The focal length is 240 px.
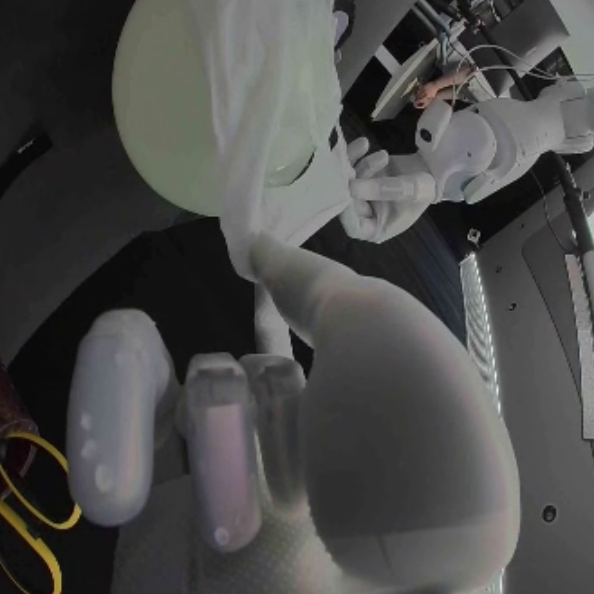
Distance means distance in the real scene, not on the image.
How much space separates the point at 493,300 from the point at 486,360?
54.2 centimetres

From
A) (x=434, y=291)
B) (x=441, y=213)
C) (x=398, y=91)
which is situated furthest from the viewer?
(x=441, y=213)

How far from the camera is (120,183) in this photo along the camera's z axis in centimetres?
23.0

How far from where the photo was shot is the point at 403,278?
1.441 meters

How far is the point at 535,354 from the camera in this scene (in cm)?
107.8

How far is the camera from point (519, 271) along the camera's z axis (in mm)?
1571

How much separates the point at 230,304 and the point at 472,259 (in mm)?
2820

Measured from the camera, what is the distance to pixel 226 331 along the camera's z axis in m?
0.662

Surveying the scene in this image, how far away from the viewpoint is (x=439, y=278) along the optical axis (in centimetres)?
185.1

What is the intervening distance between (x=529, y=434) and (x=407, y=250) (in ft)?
4.210

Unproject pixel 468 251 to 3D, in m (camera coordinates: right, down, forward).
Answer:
(2.039, -0.488, 2.457)

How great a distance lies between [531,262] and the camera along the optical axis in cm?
146.2

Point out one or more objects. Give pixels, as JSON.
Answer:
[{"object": "balloon", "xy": [163, 100]}, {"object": "mask", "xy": [271, 64]}]

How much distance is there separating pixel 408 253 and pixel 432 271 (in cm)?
34.7

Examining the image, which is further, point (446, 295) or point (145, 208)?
point (446, 295)

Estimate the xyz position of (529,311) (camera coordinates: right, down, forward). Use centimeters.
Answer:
(171.7, 3.2, 128.1)

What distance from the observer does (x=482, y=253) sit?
2229 mm
